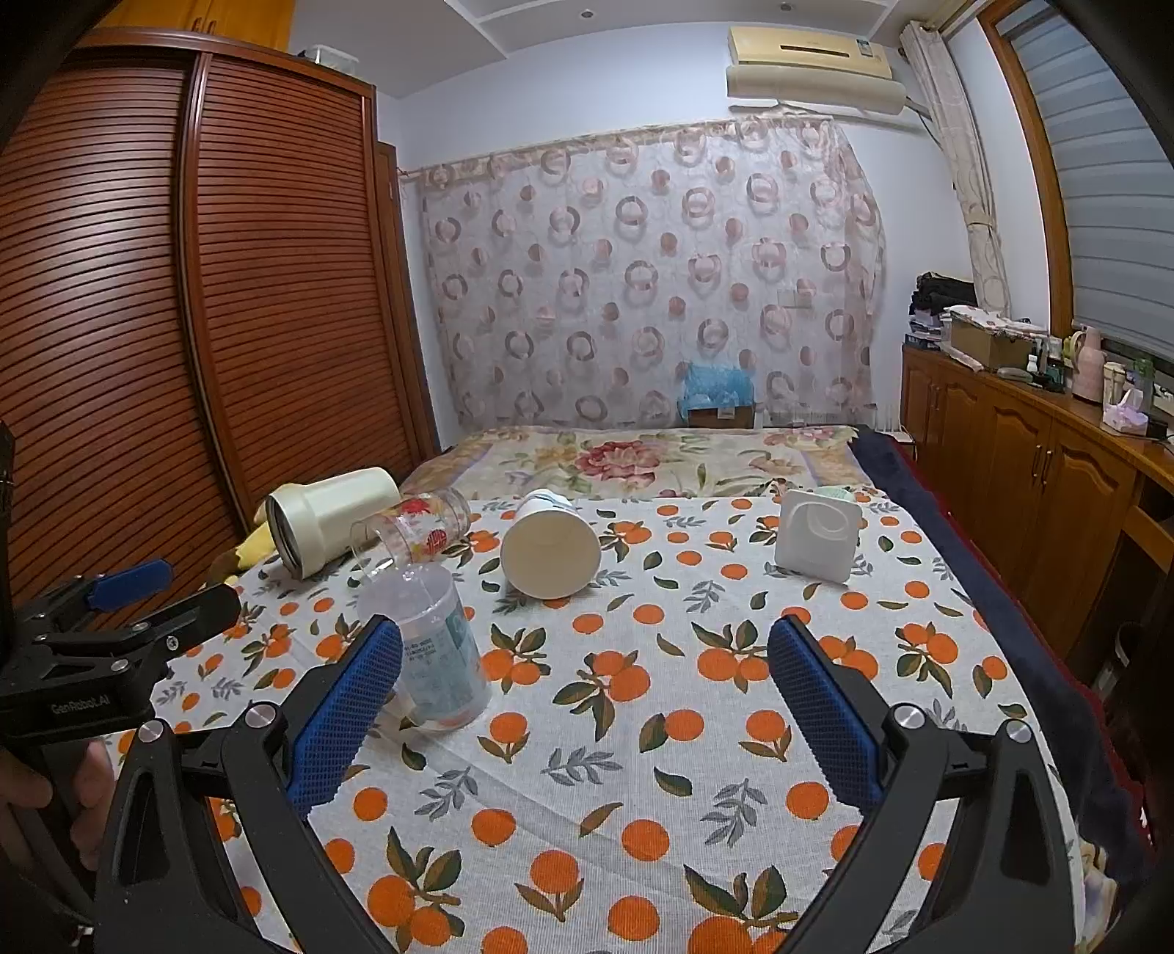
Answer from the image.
Query: Measured side to side, is the cup near [548, 544] larger than 40 millimetres?
Result: yes
Query: Which is nearest the camera out of the cup near [548, 544] and the cloth near [511, 461]?
Result: the cup
Query: Between the cloth near [511, 461] and the cup near [548, 544], what's the distance?
Result: 1080 millimetres
